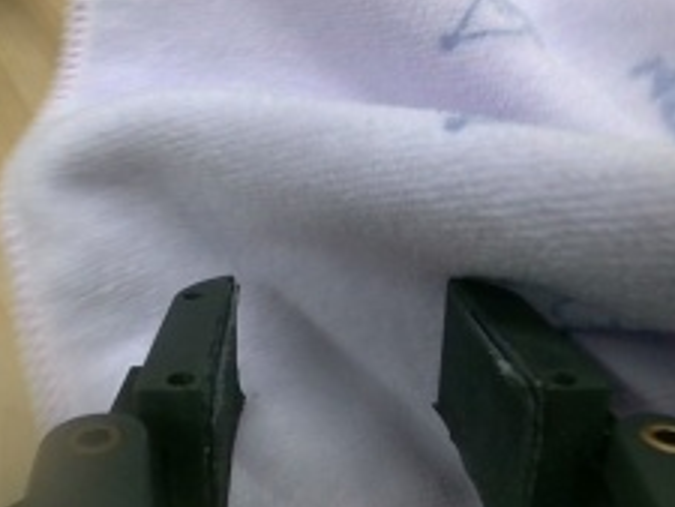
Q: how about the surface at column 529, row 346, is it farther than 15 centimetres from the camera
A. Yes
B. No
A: B
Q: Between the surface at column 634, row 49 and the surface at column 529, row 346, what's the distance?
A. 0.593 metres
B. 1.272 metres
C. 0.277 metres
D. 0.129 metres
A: D
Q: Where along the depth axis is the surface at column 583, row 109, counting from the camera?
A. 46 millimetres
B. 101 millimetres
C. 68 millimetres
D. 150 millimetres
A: D
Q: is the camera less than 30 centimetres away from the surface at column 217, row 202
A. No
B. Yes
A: B
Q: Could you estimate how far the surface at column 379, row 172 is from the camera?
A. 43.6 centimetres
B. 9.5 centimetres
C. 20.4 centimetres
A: B
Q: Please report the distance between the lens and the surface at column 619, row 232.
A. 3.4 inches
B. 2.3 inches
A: A
